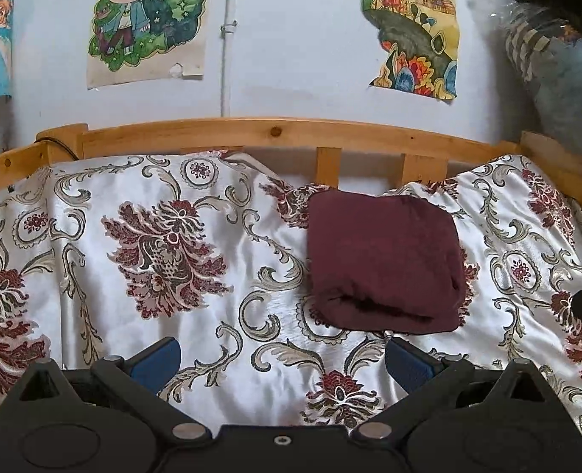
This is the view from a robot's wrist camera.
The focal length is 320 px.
Prompt: Is the camera closer to the surface at column 182, row 326 than to the surface at column 416, row 79? Answer yes or no.
Response: yes

Prompt: What depth does the camera see the surface at column 162, row 332 at, in m?
Response: 0.282

Prompt: Distance between the surface at column 182, row 326 and the surface at column 337, row 187 please
Use m.
Response: 0.447

Prompt: Would the surface at column 426, row 74 be more than 0.3 m from the camera in this shot? Answer yes or no.
Response: yes

